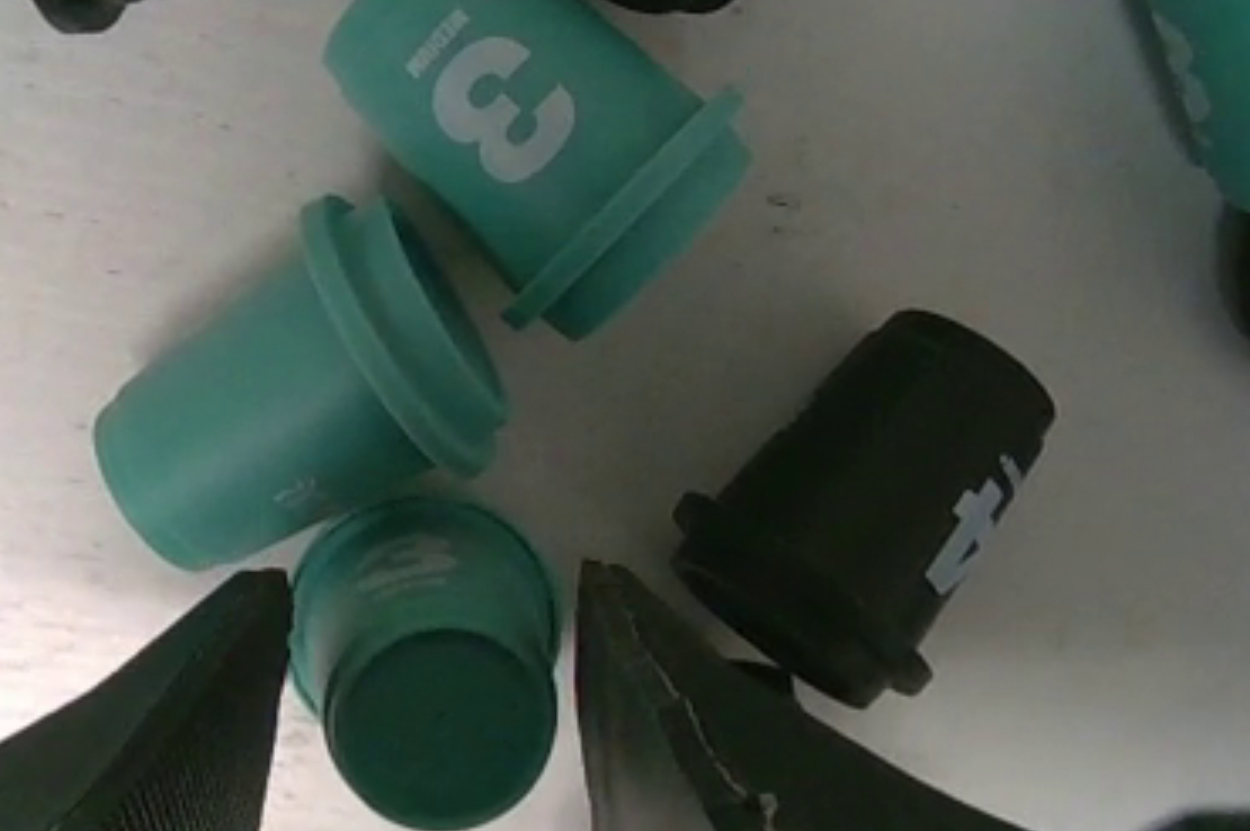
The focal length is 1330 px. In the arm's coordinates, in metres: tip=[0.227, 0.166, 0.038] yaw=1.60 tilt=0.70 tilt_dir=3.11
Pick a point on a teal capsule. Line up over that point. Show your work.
Teal capsule: at (430, 663)
Spot straight below the gripper: (381, 610)
Gap right in the picture ≈ 0.006 m
Gap up in the picture ≈ -0.002 m
Picture right, in the arm's axes = (cos(yaw), sin(yaw)) = (cos(1.60), sin(1.60)) = (-0.029, 1.000)
Picture up, in the arm's axes = (-sin(yaw), cos(yaw)) = (-1.000, -0.029)
Move = gap right * picture right + gap up * picture up = 0.006 * (-0.029, 1.000) + (-0.002) * (-1.000, -0.029) = (0.002, 0.006) m
New position = tip + move = (0.227, 0.166) + (0.002, 0.006) = (0.229, 0.172) m
Distance to move = sqrt(0.002^2 + 0.006^2) = 0.006 m
Lined up before moving (within 0.02 m)? 0.006 < 0.02, so yes
